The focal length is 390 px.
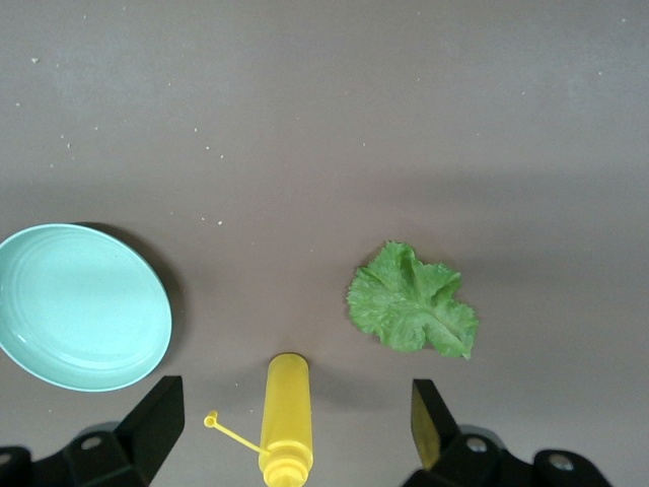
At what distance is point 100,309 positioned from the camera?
1.436ft

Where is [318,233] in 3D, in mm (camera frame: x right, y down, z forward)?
(-9, -12, 419)

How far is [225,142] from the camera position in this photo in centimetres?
38.9

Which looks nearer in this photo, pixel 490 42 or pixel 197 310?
pixel 490 42

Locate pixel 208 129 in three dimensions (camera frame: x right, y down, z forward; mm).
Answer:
(-117, -114, 385)

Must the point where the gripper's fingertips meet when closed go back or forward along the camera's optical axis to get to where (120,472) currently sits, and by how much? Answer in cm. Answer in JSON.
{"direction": "back", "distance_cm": 7.5}

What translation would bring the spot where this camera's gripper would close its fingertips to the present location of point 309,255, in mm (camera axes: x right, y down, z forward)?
(-8, -49, 263)

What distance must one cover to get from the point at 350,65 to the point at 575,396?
47.7cm

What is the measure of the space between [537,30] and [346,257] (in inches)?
11.16

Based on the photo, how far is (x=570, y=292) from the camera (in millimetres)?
444

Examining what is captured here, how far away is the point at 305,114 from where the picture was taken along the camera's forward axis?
1.252 feet

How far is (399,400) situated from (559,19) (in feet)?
1.441

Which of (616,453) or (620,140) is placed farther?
(616,453)

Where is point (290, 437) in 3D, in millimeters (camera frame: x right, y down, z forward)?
(-32, 168, 341)

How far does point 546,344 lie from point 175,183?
458mm

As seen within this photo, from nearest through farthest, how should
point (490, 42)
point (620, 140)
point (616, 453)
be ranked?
point (490, 42) → point (620, 140) → point (616, 453)

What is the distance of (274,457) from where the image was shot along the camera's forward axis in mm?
328

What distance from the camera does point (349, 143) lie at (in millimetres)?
391

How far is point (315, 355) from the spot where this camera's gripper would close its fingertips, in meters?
0.310

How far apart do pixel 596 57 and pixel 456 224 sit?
0.202 m

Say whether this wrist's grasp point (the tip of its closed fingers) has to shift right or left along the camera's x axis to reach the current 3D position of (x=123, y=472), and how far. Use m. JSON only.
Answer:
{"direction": "left", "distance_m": 0.036}

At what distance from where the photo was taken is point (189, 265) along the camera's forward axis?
1.405 ft

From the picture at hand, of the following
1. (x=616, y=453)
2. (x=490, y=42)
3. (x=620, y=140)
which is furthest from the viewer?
(x=616, y=453)

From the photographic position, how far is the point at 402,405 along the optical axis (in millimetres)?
489

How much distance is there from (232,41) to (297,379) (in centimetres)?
34.3

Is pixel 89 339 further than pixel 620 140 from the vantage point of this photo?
Yes

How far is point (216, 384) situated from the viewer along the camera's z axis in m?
0.476
